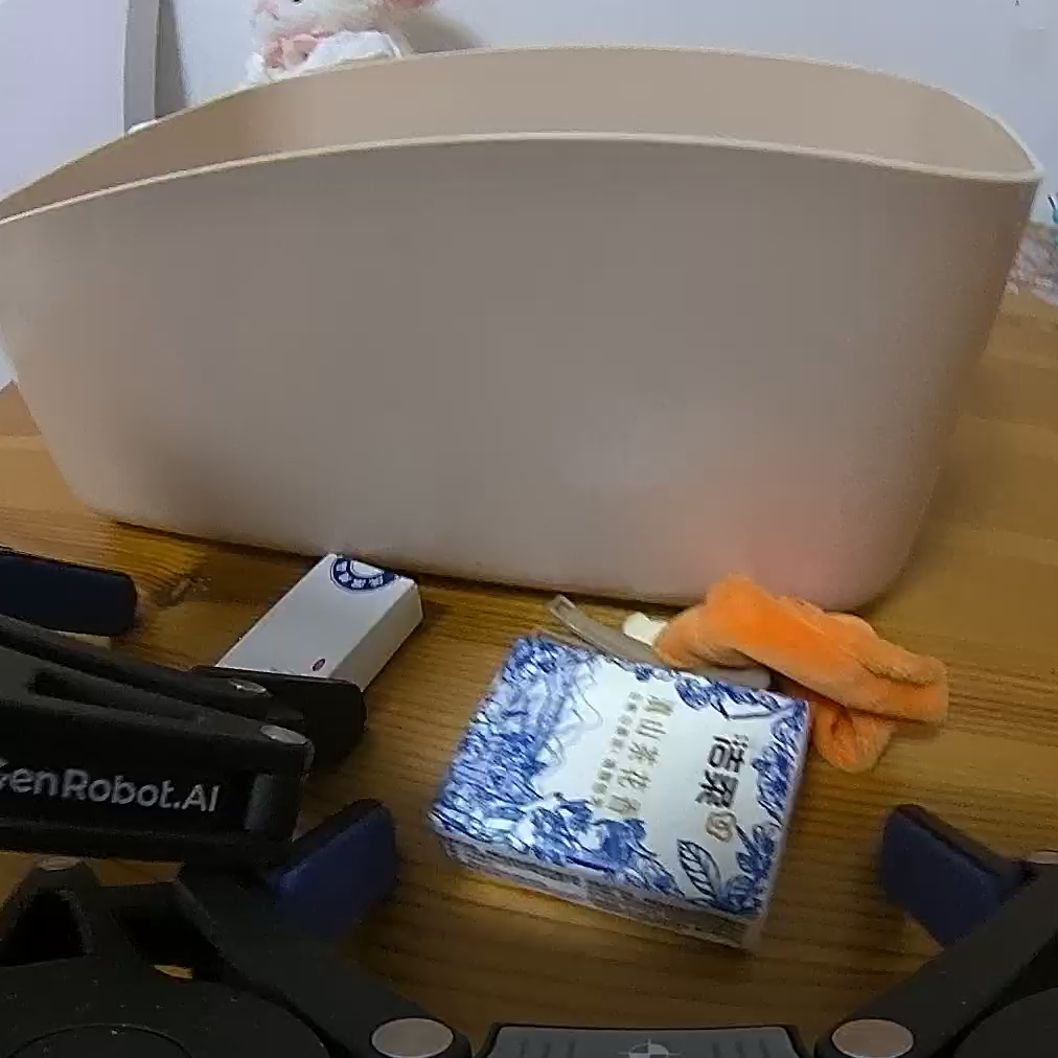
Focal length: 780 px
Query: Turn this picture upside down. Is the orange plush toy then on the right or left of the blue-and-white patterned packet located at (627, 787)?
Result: Left.
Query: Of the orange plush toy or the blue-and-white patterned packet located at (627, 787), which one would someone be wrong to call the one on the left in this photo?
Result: The orange plush toy.
